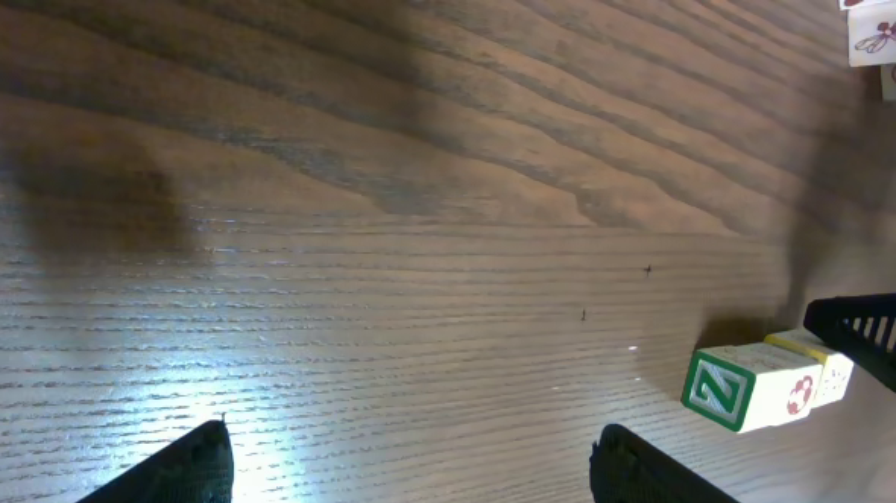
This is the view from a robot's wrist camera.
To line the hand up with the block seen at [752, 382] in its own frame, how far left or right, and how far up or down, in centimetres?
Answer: 14.9 right and 6.4 down
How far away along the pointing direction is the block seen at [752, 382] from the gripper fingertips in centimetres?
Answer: 10.1
